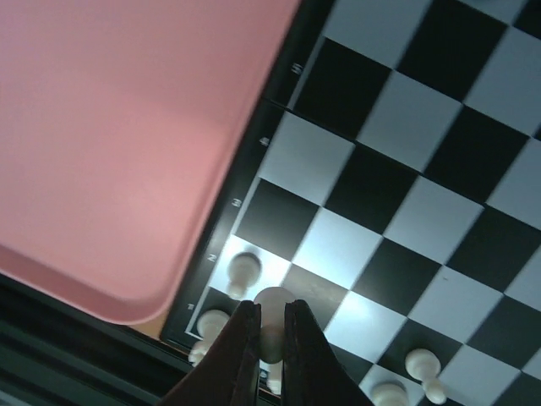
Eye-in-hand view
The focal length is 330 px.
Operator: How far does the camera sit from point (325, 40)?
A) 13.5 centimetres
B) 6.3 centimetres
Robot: A) 13.5 centimetres
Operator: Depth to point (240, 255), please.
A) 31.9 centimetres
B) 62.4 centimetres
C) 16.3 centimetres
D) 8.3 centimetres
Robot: C) 16.3 centimetres
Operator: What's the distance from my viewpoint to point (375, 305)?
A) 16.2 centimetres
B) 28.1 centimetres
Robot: A) 16.2 centimetres
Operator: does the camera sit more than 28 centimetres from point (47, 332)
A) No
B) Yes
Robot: A) No
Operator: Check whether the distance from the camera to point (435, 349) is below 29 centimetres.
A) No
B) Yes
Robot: B) Yes
